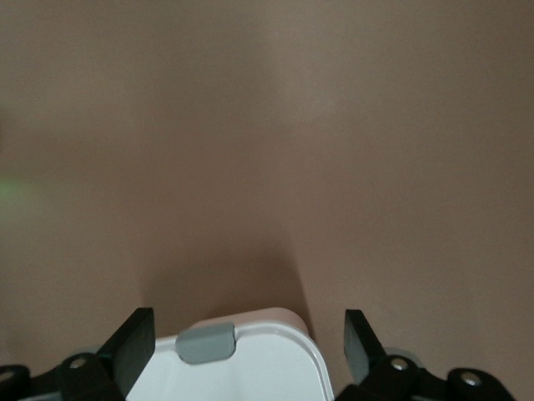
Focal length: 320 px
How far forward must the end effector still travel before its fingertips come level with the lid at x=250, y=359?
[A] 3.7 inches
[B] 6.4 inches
[B]
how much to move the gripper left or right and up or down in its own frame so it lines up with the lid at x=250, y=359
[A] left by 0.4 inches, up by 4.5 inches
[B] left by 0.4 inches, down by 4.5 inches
[B]
